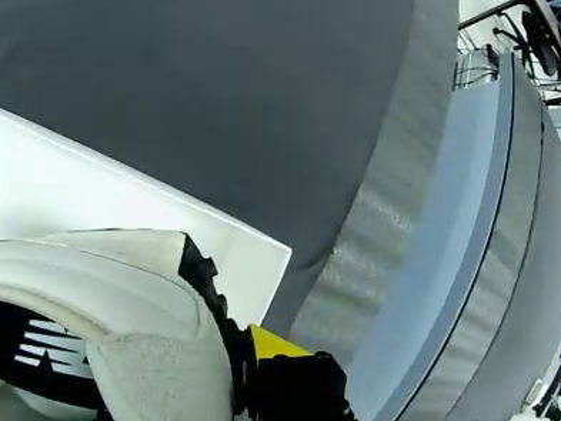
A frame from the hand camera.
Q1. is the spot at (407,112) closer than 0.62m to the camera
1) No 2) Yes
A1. 2) Yes

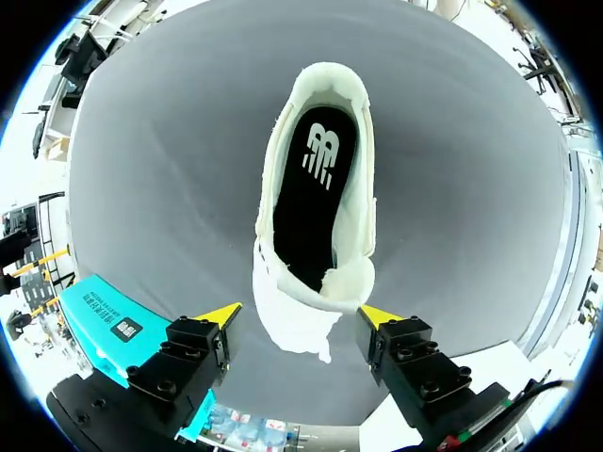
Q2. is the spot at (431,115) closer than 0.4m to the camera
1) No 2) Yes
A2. 2) Yes

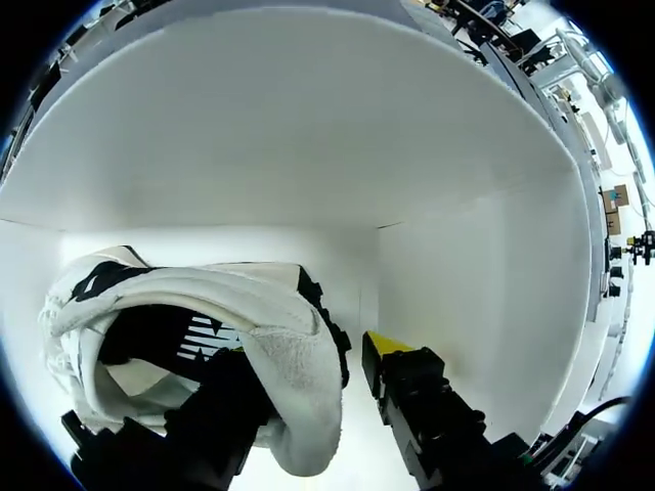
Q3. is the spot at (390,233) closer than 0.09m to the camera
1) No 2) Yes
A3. 1) No

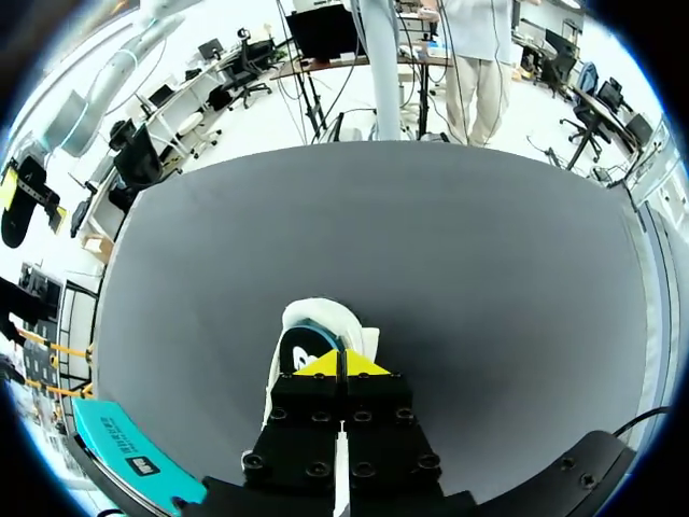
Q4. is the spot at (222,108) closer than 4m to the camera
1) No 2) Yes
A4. 2) Yes

